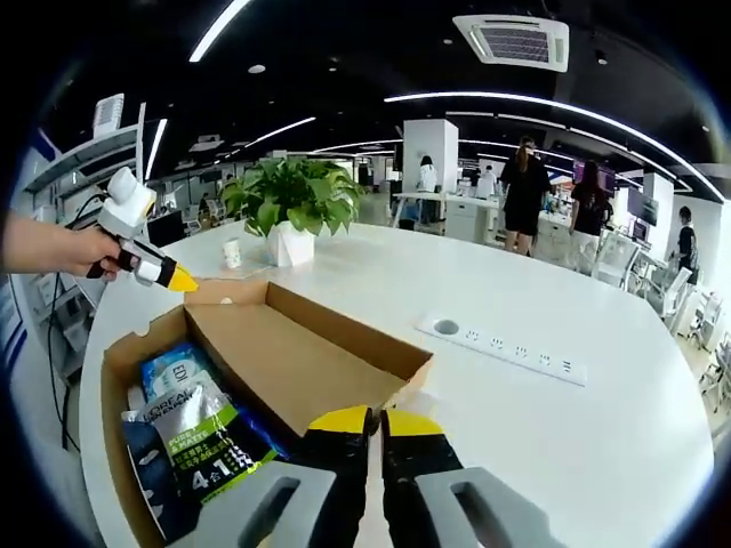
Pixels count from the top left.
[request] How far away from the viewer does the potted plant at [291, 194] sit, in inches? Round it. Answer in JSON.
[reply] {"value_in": 20}
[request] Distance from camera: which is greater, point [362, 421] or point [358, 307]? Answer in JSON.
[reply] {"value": "point [358, 307]"}
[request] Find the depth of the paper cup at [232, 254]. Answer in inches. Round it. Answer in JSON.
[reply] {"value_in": 24}
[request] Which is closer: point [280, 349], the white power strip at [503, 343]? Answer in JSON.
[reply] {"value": "point [280, 349]"}
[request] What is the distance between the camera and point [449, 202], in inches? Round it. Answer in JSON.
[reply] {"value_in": 114}
